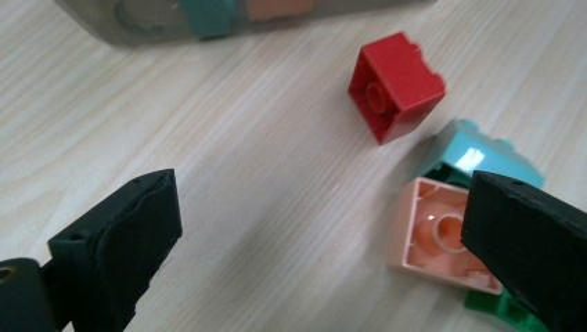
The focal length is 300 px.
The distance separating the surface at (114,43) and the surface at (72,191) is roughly 0.08 m.
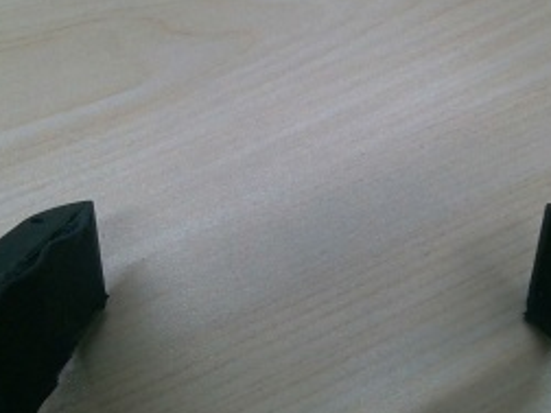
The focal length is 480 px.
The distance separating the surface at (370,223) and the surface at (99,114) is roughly 0.07 m.
